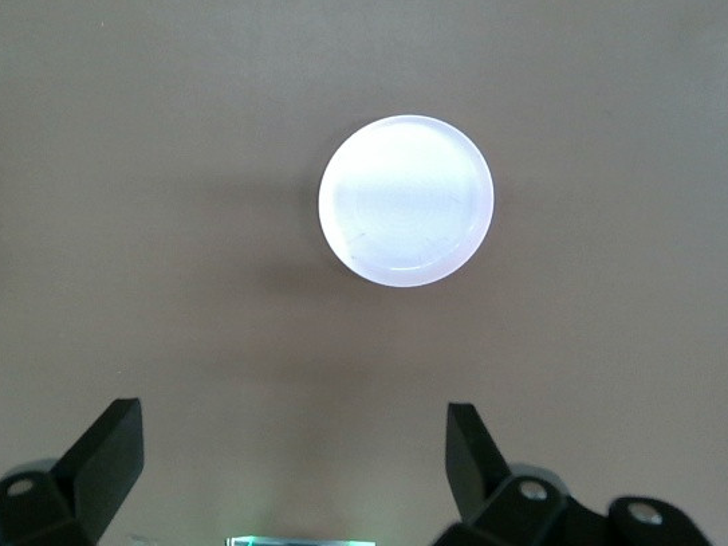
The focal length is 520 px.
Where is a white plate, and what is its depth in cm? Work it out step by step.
Pixel: (405, 196)
Edges: (319, 201), (492, 201)
Apparent size = 492 - 319 = 173 px
True size ≈ 18.4 cm
Depth = focal length · true size / apparent size = 520 · 18.4 / 173 = 55.3 cm
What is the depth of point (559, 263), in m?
0.585
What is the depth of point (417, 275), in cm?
57.2
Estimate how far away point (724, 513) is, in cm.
66.0
